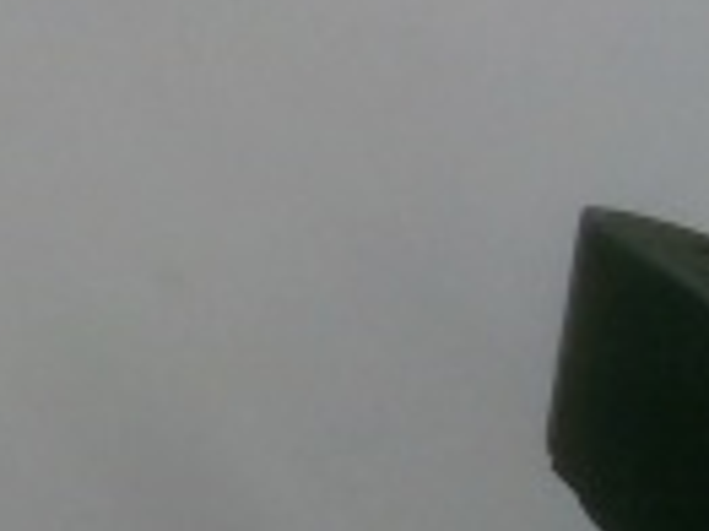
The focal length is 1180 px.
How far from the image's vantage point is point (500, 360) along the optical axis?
0.770 feet

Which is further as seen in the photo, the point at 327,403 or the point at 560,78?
the point at 560,78

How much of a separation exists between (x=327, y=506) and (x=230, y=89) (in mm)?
97

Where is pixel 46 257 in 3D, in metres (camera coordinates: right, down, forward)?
(-0.060, -0.001, 0.226)

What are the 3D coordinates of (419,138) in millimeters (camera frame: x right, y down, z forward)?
(13, -28, 262)

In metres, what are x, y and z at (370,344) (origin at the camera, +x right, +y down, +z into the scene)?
(0.002, 0.015, 0.231)

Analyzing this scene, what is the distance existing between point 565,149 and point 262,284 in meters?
0.077

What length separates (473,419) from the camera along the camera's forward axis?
0.227 metres

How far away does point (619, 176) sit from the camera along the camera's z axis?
26.7 centimetres

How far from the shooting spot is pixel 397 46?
0.911 ft

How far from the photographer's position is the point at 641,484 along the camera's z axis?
0.320 feet

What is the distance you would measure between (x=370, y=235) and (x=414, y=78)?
0.151ft

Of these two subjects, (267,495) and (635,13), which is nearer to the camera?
(267,495)

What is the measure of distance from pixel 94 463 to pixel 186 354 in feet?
0.092

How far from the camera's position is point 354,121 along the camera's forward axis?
262 millimetres

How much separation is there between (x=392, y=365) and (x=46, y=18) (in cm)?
11.2

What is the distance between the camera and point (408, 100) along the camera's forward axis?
0.269 meters

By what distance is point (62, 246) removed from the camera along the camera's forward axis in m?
0.229

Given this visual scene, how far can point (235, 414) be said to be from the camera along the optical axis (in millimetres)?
217
